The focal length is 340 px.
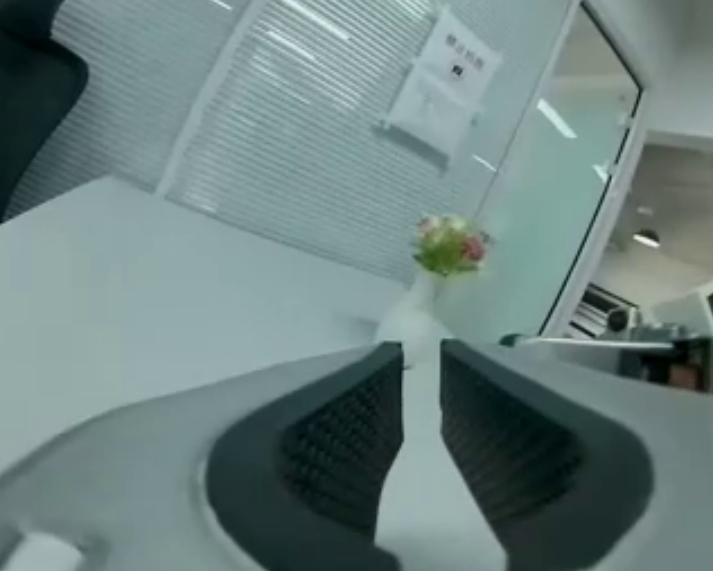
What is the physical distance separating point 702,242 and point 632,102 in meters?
4.310

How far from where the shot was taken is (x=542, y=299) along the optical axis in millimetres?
1842

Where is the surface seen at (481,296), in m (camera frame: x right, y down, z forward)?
(0.622, 0.077, 1.679)

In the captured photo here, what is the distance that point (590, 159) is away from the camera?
1.550 metres

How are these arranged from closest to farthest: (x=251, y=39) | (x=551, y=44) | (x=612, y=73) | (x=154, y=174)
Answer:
1. (x=251, y=39)
2. (x=154, y=174)
3. (x=551, y=44)
4. (x=612, y=73)

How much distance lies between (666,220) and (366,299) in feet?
19.460

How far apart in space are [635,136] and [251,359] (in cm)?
234.2

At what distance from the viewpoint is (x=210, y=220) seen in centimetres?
99.7

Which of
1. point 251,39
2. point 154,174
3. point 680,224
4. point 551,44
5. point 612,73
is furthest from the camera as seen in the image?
point 680,224

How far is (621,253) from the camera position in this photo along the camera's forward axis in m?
5.016

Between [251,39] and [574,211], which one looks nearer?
[251,39]

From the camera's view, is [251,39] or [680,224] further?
[680,224]

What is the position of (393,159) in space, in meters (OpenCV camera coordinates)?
(0.121, -0.433, 1.121)

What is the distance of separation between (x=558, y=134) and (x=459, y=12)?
2.784 ft

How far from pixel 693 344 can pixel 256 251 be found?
0.925 metres

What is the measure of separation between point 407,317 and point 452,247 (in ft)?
0.547

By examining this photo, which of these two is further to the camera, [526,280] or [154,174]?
[526,280]

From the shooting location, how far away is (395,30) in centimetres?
91.1

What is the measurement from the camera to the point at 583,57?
4.053 feet

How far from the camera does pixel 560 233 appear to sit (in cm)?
168.7

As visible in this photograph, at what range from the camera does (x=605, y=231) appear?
5.648ft

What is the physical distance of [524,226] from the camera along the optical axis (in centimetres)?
156.8

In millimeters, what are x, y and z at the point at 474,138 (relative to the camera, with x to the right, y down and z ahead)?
(456, -561, 1182)
